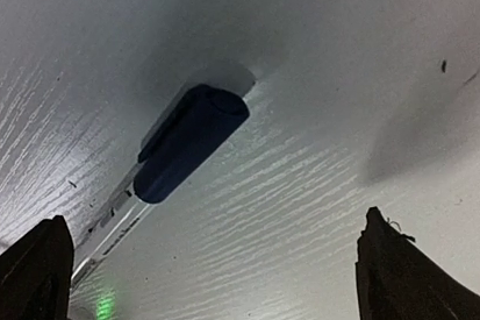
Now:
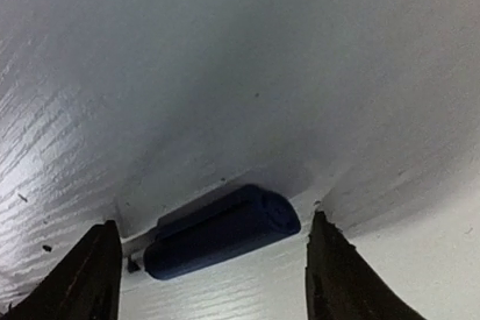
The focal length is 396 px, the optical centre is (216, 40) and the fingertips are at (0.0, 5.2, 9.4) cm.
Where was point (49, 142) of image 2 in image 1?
[95, 132]
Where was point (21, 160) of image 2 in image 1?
[72, 149]
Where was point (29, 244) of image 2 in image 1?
[77, 229]
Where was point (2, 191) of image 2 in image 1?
[55, 179]
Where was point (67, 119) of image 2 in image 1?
[110, 112]
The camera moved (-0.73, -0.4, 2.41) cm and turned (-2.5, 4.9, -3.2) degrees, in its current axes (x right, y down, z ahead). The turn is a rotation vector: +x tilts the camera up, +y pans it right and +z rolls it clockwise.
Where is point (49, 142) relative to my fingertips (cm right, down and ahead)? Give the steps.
In image 1: (95, 132)
Lens distortion: too large to triangulate
Estimated depth ~ 8.7 cm
Right of the camera ~ -4.0 cm
Down from the camera ~ 2.4 cm
From the fingertips = (right, down, depth) - fingertips = (-4.0, 2.4, 8.7) - (0.0, 5.2, 9.4) = (-4.0, -2.8, -0.7) cm
Between the fingers? no
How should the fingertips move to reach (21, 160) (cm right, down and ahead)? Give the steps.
In image 1: (72, 149)
Lens distortion: too large to triangulate
Estimated depth ~ 9.1 cm
Right of the camera ~ -5.1 cm
Down from the camera ~ 3.1 cm
From the fingertips = (right, down, depth) - fingertips = (-5.1, 3.1, 9.1) - (0.0, 5.2, 9.4) = (-5.1, -2.1, -0.3) cm
Between the fingers? no
